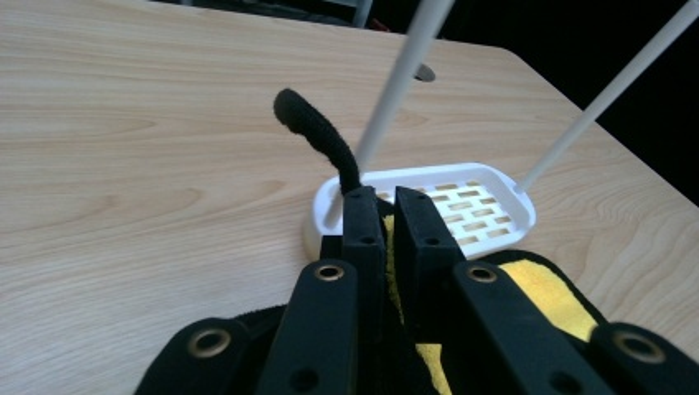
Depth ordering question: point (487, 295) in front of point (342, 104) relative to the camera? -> Yes.
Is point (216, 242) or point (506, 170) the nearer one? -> point (216, 242)
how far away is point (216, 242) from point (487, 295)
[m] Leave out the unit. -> 0.158
